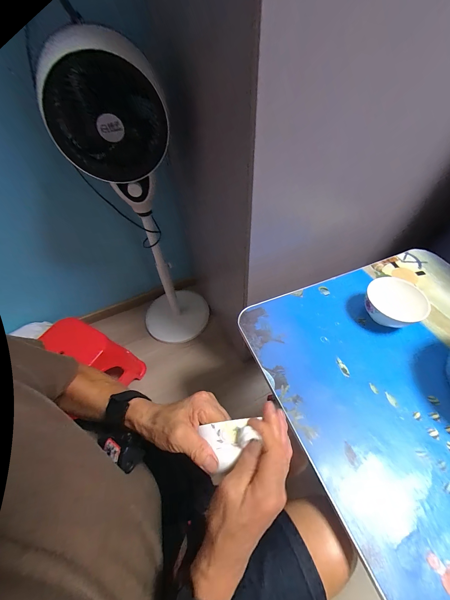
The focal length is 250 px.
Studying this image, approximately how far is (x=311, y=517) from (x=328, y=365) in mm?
249

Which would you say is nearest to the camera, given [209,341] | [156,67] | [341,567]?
[341,567]

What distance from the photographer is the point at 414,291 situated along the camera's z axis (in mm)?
540

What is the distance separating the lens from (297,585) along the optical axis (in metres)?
0.341

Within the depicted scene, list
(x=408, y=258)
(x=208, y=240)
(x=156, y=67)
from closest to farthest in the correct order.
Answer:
1. (x=156, y=67)
2. (x=408, y=258)
3. (x=208, y=240)

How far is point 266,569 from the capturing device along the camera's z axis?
0.348m

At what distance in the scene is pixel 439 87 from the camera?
0.474 m

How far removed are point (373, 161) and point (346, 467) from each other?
628mm

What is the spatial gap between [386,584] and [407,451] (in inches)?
6.90

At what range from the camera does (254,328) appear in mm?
553

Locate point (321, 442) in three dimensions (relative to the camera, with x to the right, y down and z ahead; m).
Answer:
(0.161, 0.238, 0.413)

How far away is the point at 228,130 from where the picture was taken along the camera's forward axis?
620 mm

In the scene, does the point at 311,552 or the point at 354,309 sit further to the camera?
the point at 354,309

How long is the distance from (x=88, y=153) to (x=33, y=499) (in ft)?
1.979

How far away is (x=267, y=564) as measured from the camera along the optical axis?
351 mm

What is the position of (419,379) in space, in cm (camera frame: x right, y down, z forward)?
(37.5, 15.3, 47.5)

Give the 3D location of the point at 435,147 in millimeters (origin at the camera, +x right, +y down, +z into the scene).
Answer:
(475, -345, 558)

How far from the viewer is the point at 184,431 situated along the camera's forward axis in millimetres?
278

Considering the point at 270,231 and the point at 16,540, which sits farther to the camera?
the point at 270,231

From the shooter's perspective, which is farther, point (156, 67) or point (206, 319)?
point (206, 319)

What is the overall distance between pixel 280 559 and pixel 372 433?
23.6 cm

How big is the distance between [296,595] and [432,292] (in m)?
0.655

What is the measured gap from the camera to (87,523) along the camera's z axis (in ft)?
0.795
